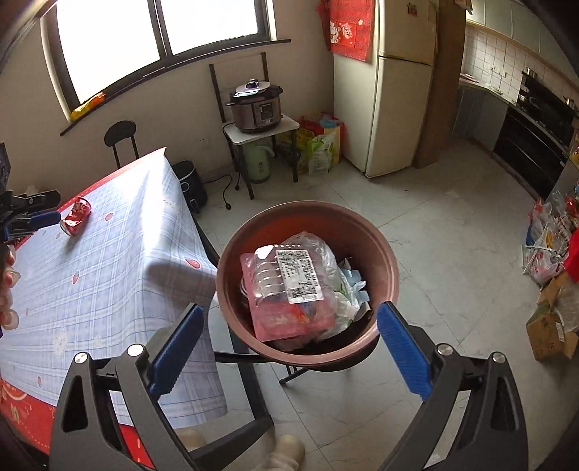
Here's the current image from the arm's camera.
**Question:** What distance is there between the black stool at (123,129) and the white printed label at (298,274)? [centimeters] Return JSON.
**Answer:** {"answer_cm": 123.4}

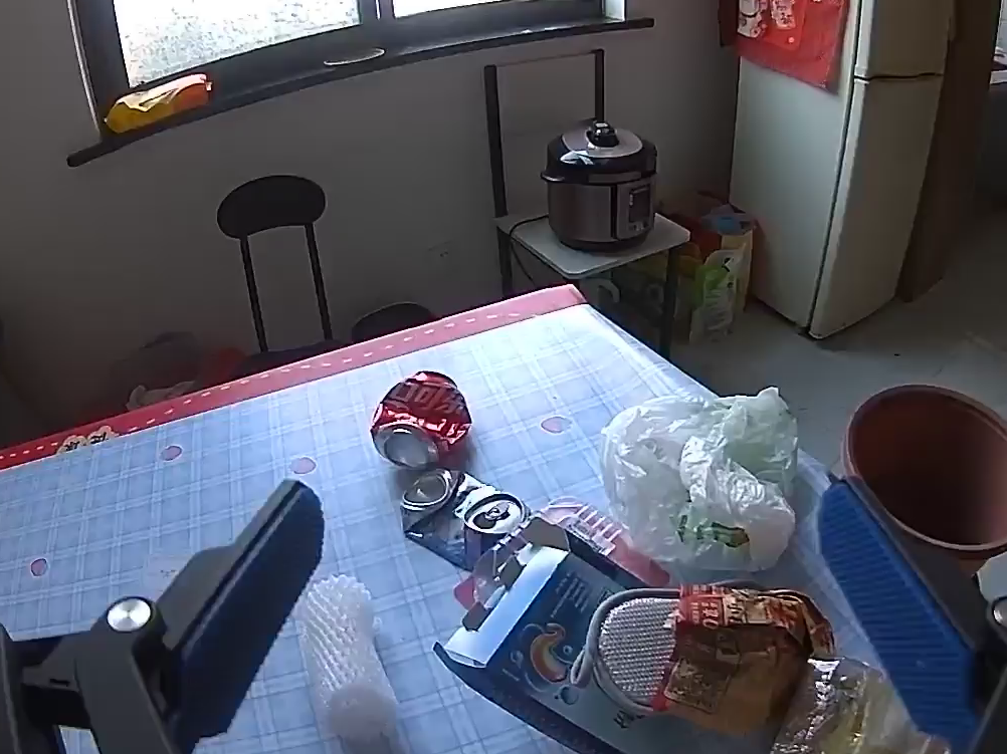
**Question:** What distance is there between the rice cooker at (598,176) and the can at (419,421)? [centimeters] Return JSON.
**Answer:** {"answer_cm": 94.2}

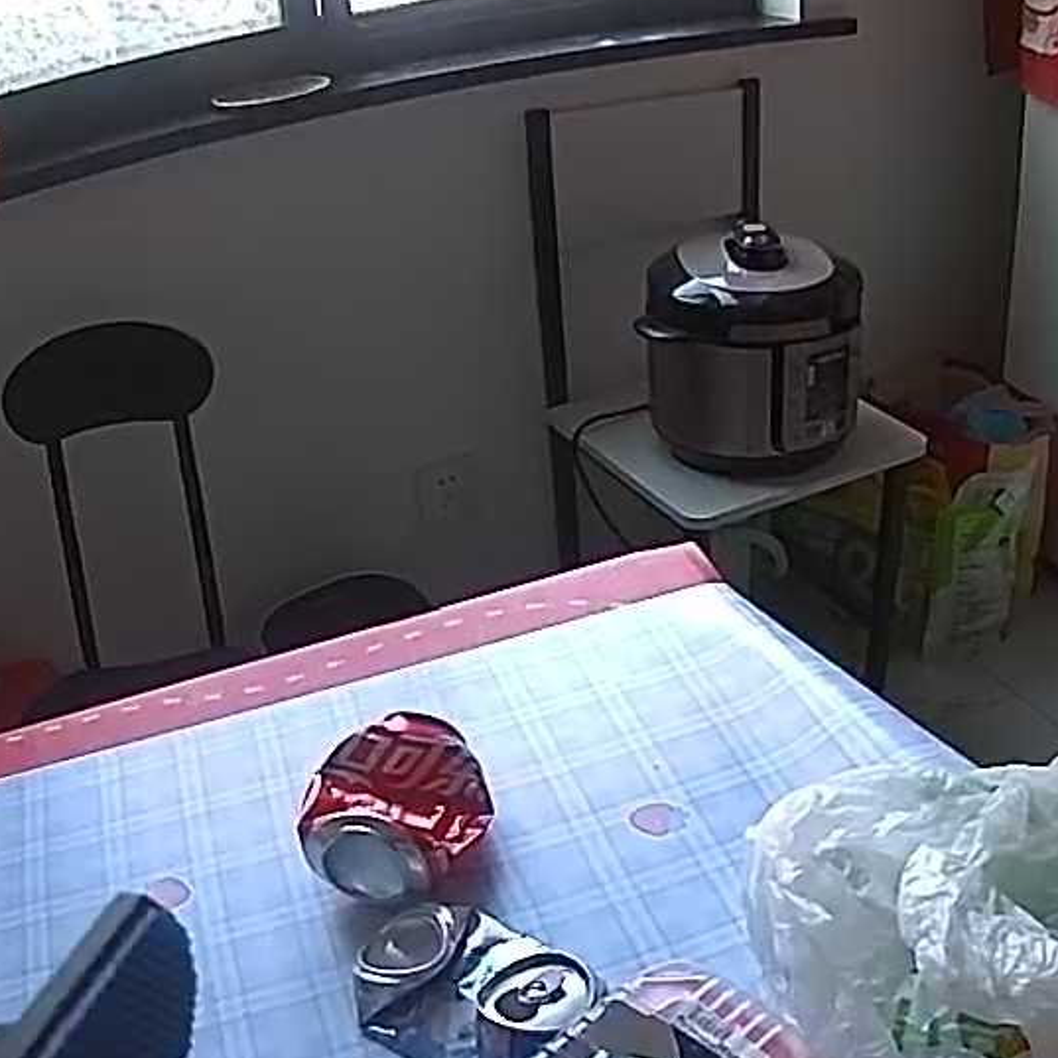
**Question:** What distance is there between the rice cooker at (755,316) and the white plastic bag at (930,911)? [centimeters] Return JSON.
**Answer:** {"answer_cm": 102.0}

